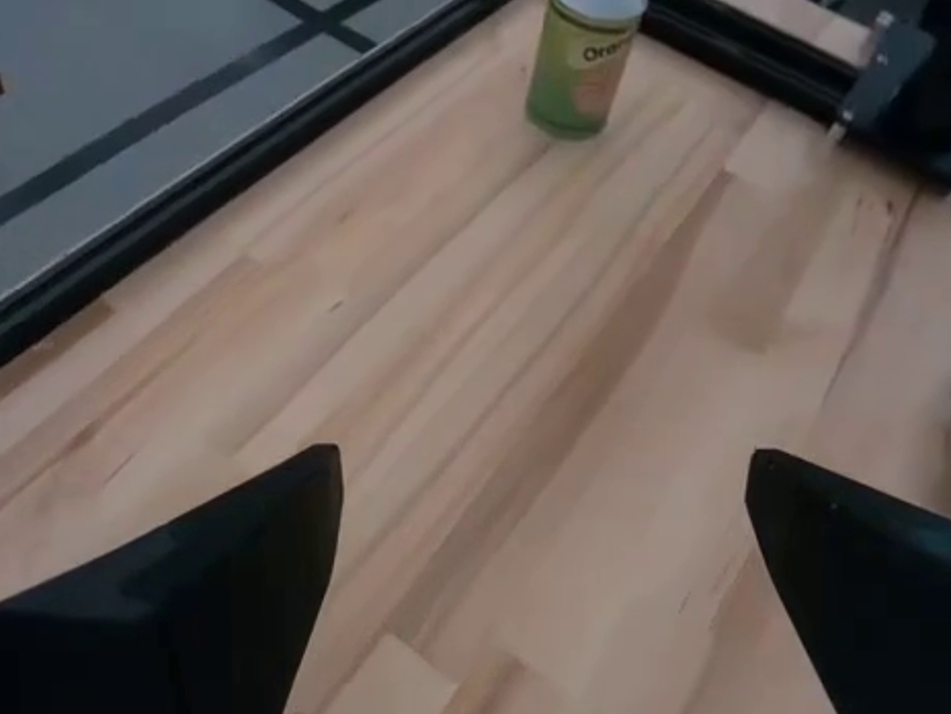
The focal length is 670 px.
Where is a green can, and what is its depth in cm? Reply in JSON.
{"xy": [583, 42], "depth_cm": 45.9}
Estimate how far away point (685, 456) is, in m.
0.386
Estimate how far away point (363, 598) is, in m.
0.322
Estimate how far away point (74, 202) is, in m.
1.512
